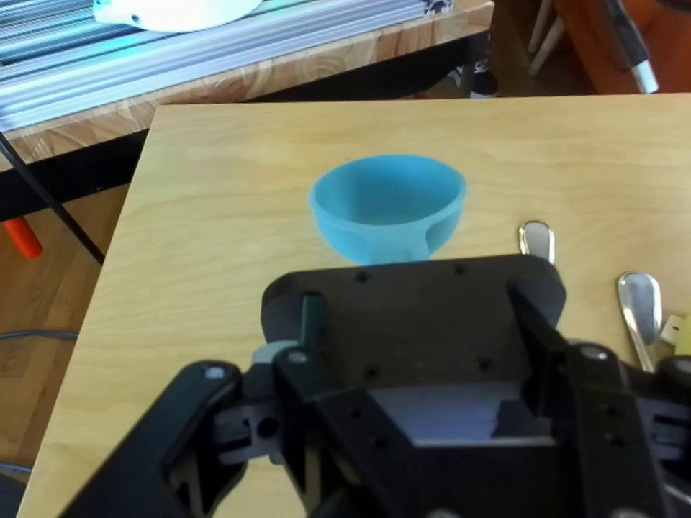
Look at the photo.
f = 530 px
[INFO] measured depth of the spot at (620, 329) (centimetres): 33
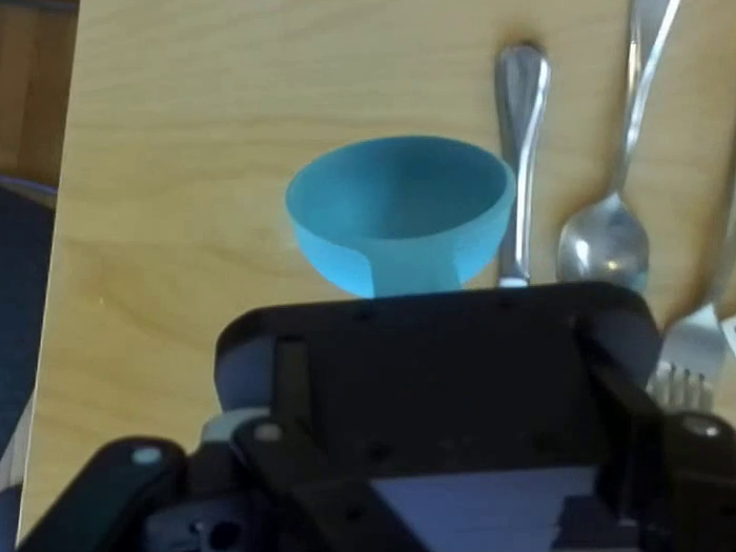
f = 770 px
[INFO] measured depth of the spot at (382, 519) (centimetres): 9
